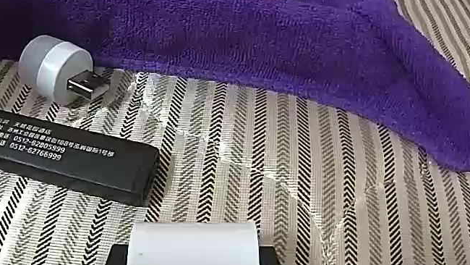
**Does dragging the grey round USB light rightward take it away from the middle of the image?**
no

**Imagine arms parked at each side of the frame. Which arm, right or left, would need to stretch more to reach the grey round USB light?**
right

